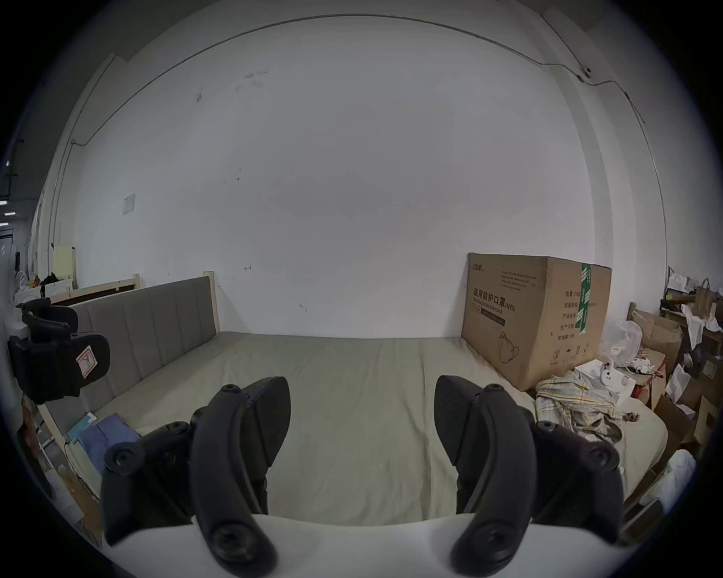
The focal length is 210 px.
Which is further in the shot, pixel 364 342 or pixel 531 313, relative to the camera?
pixel 364 342

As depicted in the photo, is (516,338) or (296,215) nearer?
(516,338)

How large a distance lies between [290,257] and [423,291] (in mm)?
744

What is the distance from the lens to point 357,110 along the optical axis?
963 mm

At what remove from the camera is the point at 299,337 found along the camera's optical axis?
3.764ft

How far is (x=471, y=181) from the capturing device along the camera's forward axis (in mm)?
1024

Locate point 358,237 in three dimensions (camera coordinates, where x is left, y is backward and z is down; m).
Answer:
(0.016, -1.091, -0.272)

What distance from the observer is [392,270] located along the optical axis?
111.9 centimetres

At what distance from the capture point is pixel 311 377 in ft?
2.446

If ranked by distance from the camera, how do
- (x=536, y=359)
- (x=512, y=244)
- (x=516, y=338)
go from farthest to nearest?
(x=512, y=244)
(x=516, y=338)
(x=536, y=359)

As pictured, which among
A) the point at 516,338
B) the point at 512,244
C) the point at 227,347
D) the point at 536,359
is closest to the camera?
the point at 536,359

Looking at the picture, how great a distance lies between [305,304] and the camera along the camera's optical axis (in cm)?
114.2

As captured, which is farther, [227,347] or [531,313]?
[227,347]

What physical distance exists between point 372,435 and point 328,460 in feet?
0.456

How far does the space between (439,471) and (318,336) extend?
0.937 meters

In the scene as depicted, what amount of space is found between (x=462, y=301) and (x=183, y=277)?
1.777 metres

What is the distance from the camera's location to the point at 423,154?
1.009 meters

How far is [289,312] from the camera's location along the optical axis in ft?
3.767

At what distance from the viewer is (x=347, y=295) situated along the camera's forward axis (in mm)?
1136

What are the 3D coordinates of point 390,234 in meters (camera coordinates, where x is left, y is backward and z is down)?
(-0.154, -1.089, -0.287)

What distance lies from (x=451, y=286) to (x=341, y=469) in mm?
1036

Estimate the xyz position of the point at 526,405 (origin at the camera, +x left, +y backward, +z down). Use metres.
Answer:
(-0.544, -0.498, 0.383)

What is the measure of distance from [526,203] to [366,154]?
103.3cm
